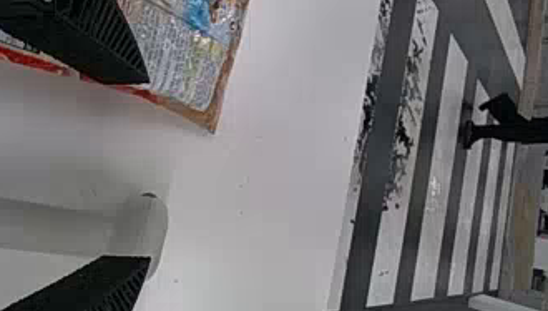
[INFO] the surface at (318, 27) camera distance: 49.9 centimetres
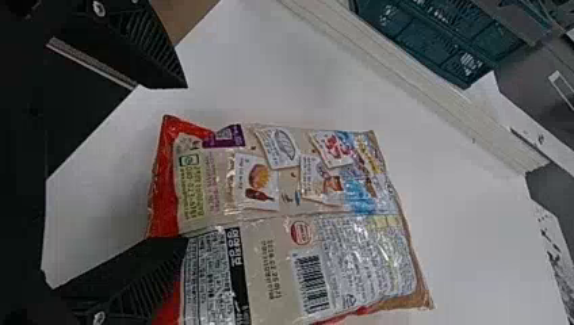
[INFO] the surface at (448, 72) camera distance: 56.4 centimetres
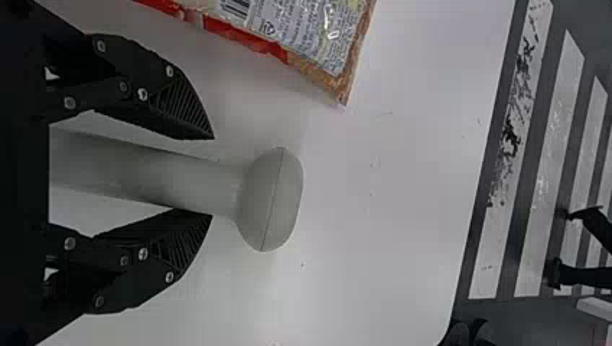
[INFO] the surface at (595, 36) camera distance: 301.1 centimetres
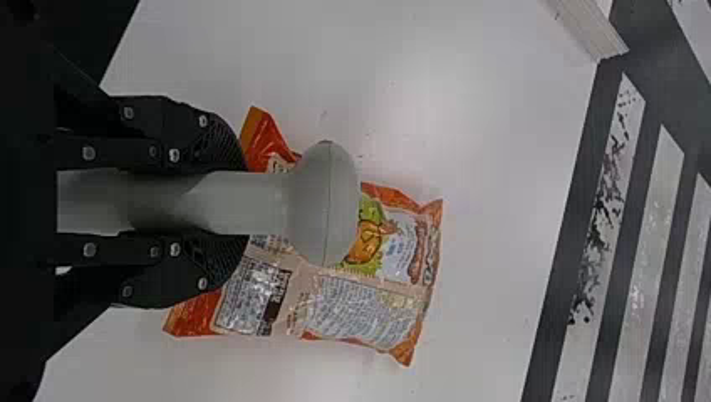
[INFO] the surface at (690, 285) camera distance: 320.1 centimetres
